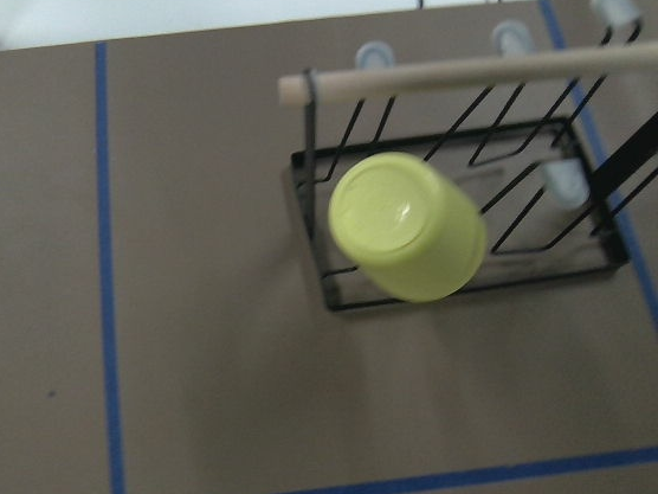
Q1. Judging by the image, how wide do you think the cup is?
A1. around 61 mm

Q2. Guess how far the cup is from the lens.
A2. around 258 mm

